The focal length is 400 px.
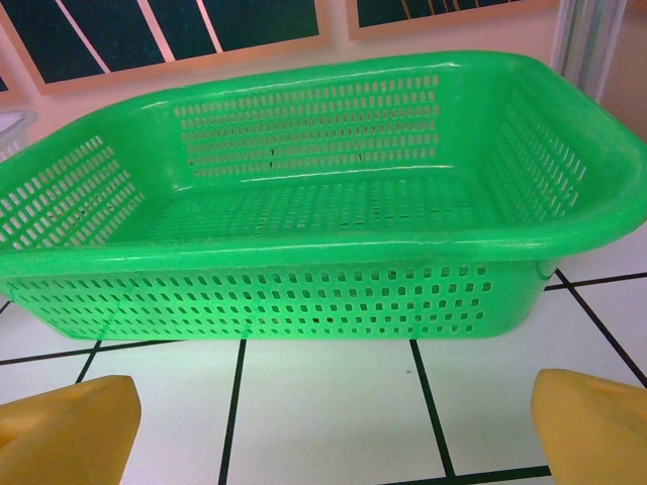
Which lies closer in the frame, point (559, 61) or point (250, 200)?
point (250, 200)

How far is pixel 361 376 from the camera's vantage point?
21.1 centimetres

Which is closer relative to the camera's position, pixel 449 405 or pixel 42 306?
pixel 449 405

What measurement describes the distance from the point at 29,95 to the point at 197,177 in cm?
23.2

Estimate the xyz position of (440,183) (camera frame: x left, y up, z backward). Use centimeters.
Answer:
(-10.1, 5.5, -34.5)

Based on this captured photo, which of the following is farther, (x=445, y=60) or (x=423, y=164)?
(x=423, y=164)

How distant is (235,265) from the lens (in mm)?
152

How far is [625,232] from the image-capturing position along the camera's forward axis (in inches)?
5.29

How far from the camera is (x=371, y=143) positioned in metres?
0.369

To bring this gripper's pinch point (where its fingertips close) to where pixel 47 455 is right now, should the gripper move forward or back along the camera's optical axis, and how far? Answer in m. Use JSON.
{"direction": "back", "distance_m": 0.027}

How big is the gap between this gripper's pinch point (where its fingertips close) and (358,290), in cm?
8.6

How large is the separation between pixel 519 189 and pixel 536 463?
0.163 metres

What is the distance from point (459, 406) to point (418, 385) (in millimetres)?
22

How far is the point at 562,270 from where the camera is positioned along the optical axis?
24.9 centimetres

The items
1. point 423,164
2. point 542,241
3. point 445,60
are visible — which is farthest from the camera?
point 423,164

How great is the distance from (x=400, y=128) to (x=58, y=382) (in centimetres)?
32.1

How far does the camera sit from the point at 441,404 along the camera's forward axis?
0.192 m

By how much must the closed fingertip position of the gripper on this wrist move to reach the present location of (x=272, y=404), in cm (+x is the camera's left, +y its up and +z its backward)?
(2.8, -4.7, -11.3)

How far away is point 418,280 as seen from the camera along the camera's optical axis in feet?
0.551

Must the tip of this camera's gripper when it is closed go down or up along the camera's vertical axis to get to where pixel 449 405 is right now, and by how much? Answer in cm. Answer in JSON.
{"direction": "down", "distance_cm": 4.2}

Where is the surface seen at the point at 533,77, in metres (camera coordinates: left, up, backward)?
(-0.140, 0.113, -0.263)

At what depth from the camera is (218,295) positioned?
0.645ft

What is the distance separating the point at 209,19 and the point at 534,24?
0.342m

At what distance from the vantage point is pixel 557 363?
0.200 meters

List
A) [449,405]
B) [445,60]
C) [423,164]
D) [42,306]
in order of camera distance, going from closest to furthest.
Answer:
[449,405] → [42,306] → [445,60] → [423,164]

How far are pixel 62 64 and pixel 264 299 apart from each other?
0.411 meters

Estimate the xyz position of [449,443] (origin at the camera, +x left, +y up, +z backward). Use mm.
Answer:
(-56, -88, -177)
